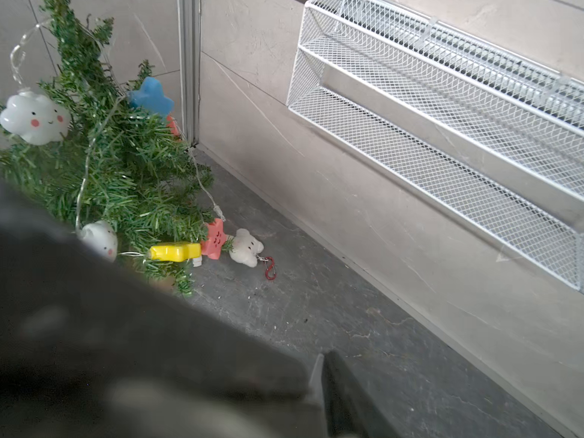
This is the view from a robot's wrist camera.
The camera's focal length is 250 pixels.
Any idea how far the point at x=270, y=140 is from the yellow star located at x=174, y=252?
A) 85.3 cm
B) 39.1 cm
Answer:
B) 39.1 cm
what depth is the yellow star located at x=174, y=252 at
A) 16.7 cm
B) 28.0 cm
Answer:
B) 28.0 cm
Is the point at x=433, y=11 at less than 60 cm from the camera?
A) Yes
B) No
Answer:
A) Yes
